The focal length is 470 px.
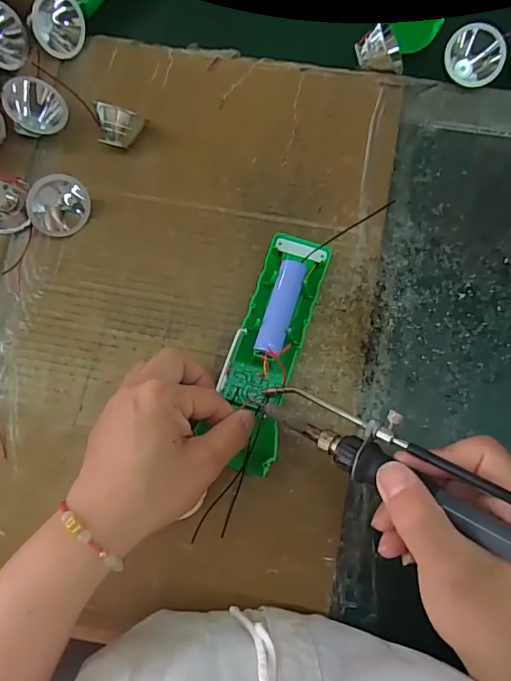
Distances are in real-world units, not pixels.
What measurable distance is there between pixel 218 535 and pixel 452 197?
11.24 inches

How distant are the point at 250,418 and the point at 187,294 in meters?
0.104

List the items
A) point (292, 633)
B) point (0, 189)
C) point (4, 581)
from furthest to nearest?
1. point (0, 189)
2. point (292, 633)
3. point (4, 581)

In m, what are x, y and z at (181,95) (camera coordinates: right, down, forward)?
(-0.056, -0.185, 0.365)

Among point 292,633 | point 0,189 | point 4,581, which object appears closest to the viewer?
point 4,581

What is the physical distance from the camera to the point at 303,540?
302 mm

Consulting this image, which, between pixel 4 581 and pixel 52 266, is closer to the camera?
pixel 4 581

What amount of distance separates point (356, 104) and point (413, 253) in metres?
0.118

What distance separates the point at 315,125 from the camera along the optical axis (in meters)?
0.357

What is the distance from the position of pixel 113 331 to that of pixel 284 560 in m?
0.191

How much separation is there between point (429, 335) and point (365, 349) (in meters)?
0.047

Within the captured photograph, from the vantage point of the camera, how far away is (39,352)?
326 mm

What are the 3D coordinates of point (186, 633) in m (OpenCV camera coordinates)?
(-0.035, 0.149, 0.236)

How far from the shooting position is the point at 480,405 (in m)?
0.322

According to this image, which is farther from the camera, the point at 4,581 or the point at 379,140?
the point at 379,140

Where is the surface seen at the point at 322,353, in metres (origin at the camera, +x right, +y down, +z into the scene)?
(0.046, 0.009, 0.327)

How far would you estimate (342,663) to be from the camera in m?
0.218

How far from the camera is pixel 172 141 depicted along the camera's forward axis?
359mm

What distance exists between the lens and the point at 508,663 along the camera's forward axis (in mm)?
208

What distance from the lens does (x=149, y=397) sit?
0.246 metres

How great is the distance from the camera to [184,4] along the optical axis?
43.8 cm

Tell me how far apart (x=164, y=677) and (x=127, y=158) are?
1.079ft

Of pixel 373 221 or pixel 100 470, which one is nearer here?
pixel 100 470
